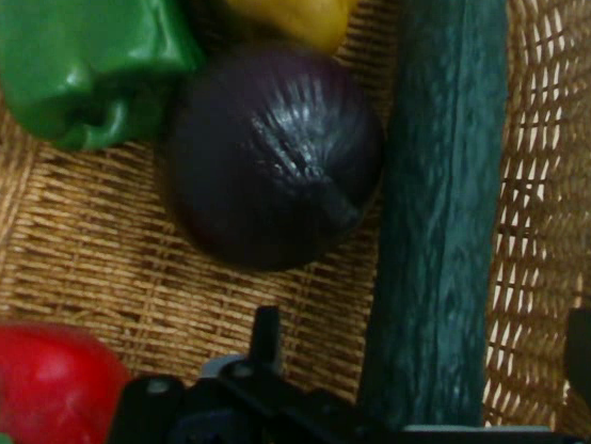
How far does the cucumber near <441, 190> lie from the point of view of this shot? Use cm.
19.7 cm

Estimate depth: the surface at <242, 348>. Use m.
0.260 m

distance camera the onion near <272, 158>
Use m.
0.197 m

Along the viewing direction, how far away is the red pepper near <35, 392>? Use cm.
19.6 cm

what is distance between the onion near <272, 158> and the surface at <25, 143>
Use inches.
4.9 in

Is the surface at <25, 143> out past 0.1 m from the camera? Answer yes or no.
yes

